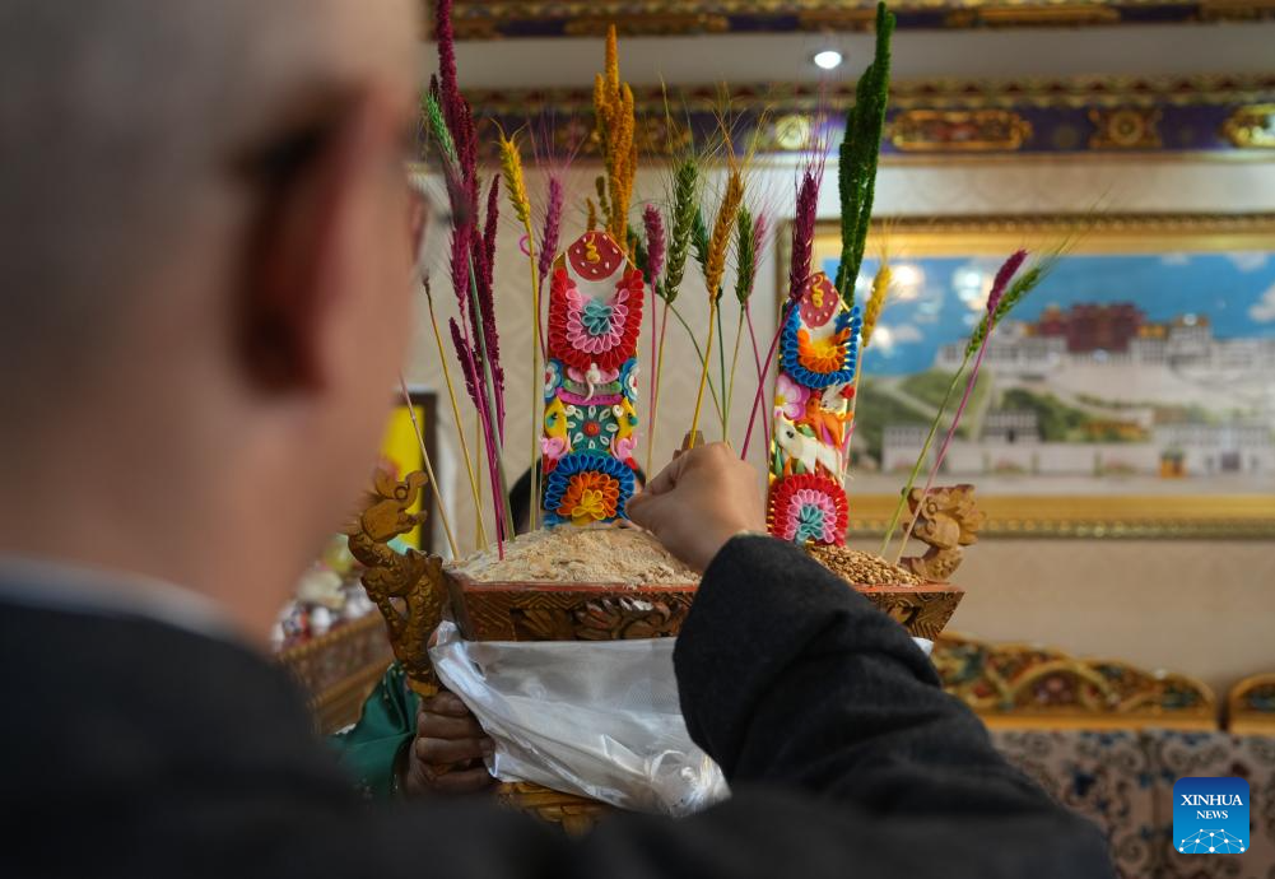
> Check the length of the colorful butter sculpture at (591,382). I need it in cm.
17.9cm
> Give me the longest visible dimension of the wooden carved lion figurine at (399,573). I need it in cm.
13.4cm
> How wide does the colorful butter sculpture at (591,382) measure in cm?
5.5cm
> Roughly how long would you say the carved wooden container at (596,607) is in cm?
34.2cm
